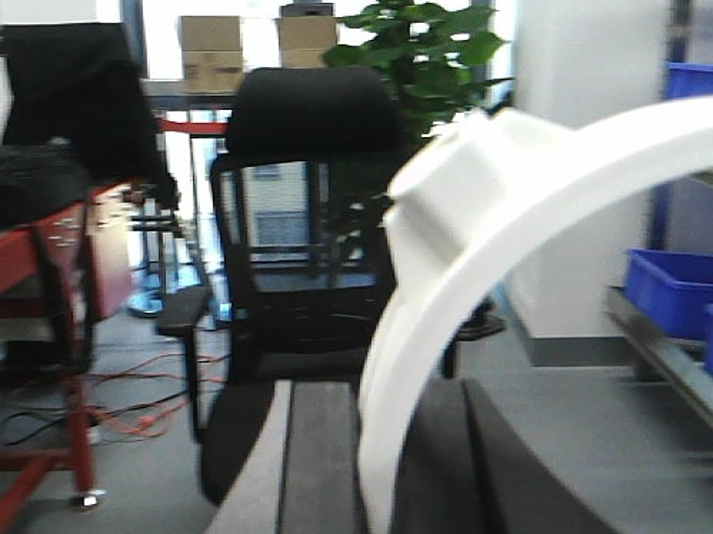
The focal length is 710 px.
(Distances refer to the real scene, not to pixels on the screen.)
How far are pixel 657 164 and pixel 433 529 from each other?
0.150 feet

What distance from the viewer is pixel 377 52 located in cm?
253.7

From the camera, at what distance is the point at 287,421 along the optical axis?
0.314ft

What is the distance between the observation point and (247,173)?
5.191 feet

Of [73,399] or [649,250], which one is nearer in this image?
[73,399]

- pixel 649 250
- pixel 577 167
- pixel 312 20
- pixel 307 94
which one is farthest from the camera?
pixel 312 20

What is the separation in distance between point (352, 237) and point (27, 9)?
7.010ft

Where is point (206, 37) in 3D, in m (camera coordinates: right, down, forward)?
(-0.548, -0.841, 2.619)

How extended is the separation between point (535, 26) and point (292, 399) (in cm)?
241.8

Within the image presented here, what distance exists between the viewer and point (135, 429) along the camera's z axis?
2157 mm

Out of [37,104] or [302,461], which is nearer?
[302,461]

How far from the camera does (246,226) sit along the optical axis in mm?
1599

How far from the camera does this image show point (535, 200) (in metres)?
0.078

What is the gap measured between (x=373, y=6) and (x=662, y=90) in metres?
1.057

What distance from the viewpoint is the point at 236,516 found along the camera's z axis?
0.266 ft

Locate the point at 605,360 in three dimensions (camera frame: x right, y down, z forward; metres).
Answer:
(0.841, 0.317, 2.417)

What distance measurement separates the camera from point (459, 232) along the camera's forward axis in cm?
8.4
